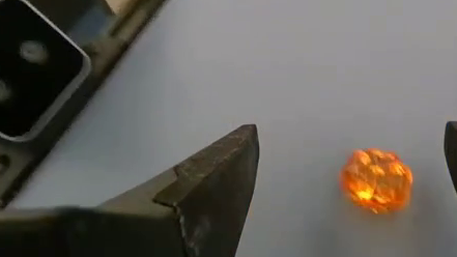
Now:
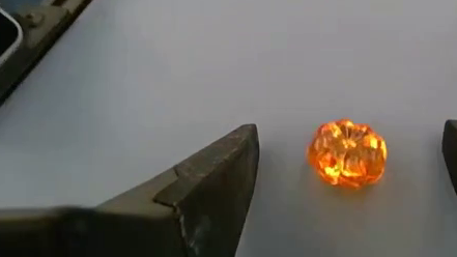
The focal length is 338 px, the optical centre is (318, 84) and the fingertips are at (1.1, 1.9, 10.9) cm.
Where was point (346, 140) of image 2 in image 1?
[374, 167]
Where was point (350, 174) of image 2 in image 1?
[381, 199]
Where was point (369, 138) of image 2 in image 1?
[395, 165]
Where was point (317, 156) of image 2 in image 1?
[349, 181]
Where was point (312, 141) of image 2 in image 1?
[344, 167]
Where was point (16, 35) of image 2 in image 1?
[82, 64]
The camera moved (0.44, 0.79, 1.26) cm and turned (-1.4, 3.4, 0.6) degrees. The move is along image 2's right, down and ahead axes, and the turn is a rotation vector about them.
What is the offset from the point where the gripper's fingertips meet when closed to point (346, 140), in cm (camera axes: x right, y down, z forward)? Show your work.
Same point in image 1: (374, 167)
Lens distortion: small
Corrected for the turn = (374, 167) rotated by (1.4, -3.4, -0.6) degrees = (354, 157)
Shift in y = 157 - 140 = 17 px
Pixels from centre = 157 - 84 = 73 px
Depth = (focal length × move down - pixels from centre × move ahead) / shift = (338 × 0.79 - 73 × 1.26) / 17 = (267.02 - 91.98) / 17 = 175.04 / 17 = 10.3 cm
Right of the camera = (x - centre x) × depth / focal length = (346 - 318) × 10.3 / 338 = 0.9 cm
Down from the camera = (y - centre y) × depth / focal length = (140 - 84) × 10.3 / 338 = 1.7 cm
Offset = (right, down, depth) - fingertips = (0.9, 1.7, 10.3) - (1.1, 1.9, 10.9) = (-0.2, -0.2, -0.6) cm
Between the fingers? yes
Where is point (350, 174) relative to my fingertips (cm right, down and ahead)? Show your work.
Same point in image 1: (381, 199)
Lens distortion: small
Corrected for the turn = (381, 199) rotated by (1.4, -3.4, -0.6) degrees = (361, 188)
Shift in y = 188 - 174 = 14 px
Pixels from centre = 188 - 84 = 104 px
Depth = (focal length × move down - pixels from centre × move ahead) / shift = (338 × 0.79 - 104 × 1.26) / 14 = (267.02 - 131.04) / 14 = 135.98 / 14 = 9.7 cm
Right of the camera = (x - centre x) × depth / focal length = (350 - 318) × 9.7 / 338 = 0.9 cm
Down from the camera = (y - centre y) × depth / focal length = (174 - 84) × 9.7 / 338 = 2.6 cm
Offset = (right, down, depth) - fingertips = (0.9, 2.6, 9.7) - (1.1, 1.9, 10.9) = (-0.2, 0.7, -1.2) cm
Between the fingers? yes
